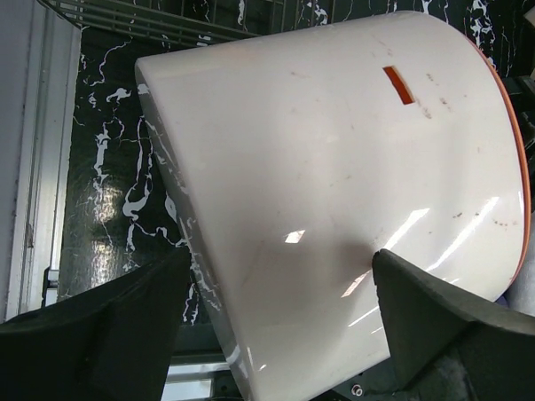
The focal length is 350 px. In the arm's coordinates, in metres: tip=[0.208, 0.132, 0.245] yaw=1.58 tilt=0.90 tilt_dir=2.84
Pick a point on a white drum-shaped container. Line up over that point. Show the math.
White drum-shaped container: pixel (322, 147)
Spot straight below the gripper: (280, 258)
Offset right in the picture ≈ 0.013 m
Offset up in the picture ≈ 0.047 m
Picture right, in the arm's axes = (cos(yaw), sin(yaw)) = (cos(1.58), sin(1.58)) = (-0.009, 1.000)
Picture up, in the arm's axes = (-sin(yaw), cos(yaw)) = (-1.000, -0.009)
Move = offset right × picture right + offset up × picture up = 0.013 × (-0.009, 1.000) + 0.047 × (-1.000, -0.009) = (-0.047, 0.013) m
Goal = tip + move = (0.208, 0.132) + (-0.047, 0.013) = (0.161, 0.145) m
Length of the move = √((-0.047)² + 0.013²) = 0.049 m
Lined up to begin with (within 0.02 m)? 0.049 ≥ 0.02, so no
